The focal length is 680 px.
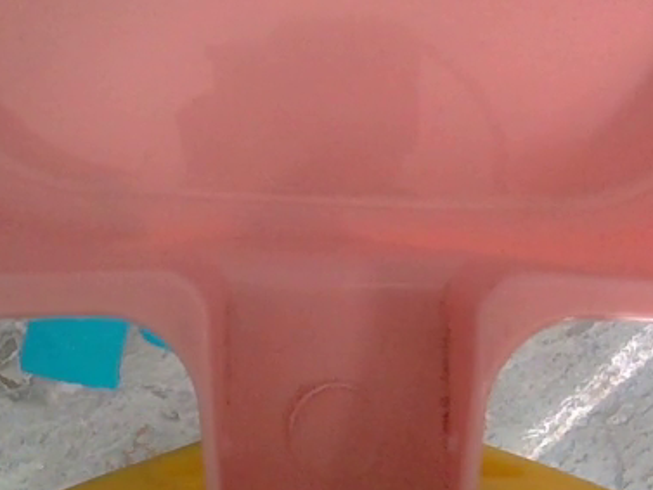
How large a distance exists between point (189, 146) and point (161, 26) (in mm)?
16

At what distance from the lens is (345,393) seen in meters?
0.062

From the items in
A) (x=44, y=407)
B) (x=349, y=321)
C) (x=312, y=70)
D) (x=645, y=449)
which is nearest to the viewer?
(x=349, y=321)

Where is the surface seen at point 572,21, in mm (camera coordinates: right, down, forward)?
(32, -29, 88)

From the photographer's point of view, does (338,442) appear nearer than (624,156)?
Yes

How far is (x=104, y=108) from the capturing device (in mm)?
88

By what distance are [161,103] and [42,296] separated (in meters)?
0.037

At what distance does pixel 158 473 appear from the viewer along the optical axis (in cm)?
7.6

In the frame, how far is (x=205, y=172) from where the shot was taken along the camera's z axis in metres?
0.090

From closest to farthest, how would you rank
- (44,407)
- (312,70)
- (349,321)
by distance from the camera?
(349,321)
(312,70)
(44,407)

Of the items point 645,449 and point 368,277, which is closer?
point 368,277

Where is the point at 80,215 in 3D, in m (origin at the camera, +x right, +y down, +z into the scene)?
(-0.031, -0.004, 0.085)

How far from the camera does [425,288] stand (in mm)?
63

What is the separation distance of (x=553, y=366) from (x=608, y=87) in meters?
0.175

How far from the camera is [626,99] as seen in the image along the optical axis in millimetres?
89

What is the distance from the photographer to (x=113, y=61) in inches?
3.43

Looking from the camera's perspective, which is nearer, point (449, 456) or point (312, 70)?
point (449, 456)

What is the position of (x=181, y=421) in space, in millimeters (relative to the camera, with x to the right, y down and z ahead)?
(-56, 68, 263)

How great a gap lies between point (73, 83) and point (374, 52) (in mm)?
40

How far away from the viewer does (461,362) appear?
0.061 metres

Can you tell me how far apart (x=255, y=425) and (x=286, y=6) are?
0.053 metres

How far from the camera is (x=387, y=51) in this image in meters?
0.088

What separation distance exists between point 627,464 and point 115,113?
9.13 inches
